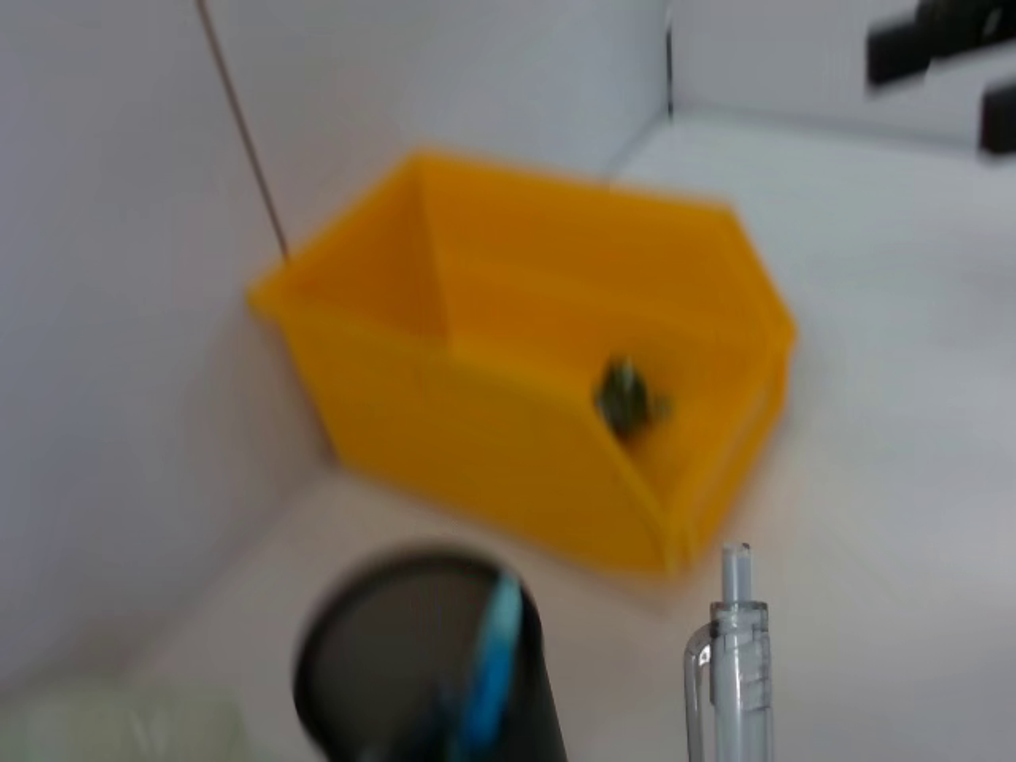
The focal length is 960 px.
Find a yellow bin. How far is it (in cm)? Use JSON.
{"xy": [456, 318], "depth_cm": 56.0}
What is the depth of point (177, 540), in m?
0.465
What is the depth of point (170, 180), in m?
0.406
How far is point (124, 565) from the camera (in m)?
0.441
